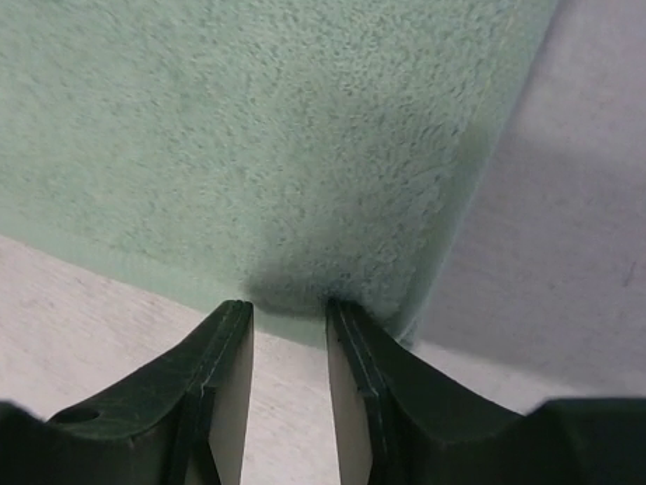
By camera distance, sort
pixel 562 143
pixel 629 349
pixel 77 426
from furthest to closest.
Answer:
pixel 629 349 > pixel 562 143 > pixel 77 426

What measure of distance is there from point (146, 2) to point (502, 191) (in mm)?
85

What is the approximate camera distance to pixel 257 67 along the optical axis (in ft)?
0.376

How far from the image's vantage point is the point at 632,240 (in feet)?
0.373

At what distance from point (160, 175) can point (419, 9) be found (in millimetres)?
77

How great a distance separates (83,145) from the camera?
145mm

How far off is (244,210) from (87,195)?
52mm

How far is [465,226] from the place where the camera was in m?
0.124

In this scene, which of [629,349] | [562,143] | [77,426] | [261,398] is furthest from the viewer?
[261,398]

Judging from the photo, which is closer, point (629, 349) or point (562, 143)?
point (562, 143)

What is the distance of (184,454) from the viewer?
59mm

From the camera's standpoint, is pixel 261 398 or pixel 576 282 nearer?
pixel 576 282

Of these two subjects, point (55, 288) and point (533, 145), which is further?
point (55, 288)

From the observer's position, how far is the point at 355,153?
4.70 inches

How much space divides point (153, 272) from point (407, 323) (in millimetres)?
79

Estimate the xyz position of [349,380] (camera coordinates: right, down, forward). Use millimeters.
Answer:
(5, 24, 99)

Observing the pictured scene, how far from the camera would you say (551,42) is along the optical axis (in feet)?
0.321

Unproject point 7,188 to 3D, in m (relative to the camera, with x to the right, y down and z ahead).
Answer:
(-0.100, -0.017, 0.169)

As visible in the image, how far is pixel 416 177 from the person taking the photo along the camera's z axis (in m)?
0.118

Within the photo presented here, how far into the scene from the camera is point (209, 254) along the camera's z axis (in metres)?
0.154

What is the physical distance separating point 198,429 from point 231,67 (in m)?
0.077

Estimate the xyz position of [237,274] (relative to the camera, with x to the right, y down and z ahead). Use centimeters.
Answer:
(-2.4, 0.9, 15.5)
